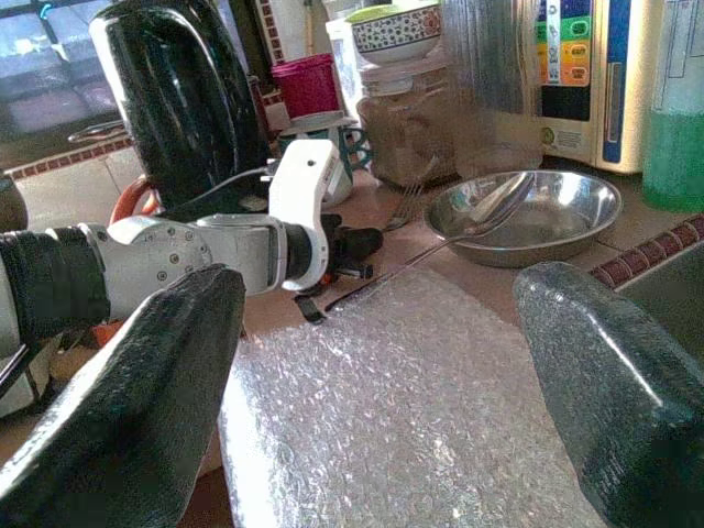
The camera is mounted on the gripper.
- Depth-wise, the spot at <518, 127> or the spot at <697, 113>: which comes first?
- The spot at <697, 113>
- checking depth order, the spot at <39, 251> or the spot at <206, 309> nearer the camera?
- The spot at <206, 309>
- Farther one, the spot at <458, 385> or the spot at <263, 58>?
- The spot at <263, 58>
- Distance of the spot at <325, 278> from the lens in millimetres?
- 386 millimeters
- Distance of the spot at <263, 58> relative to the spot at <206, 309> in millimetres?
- 938 millimeters
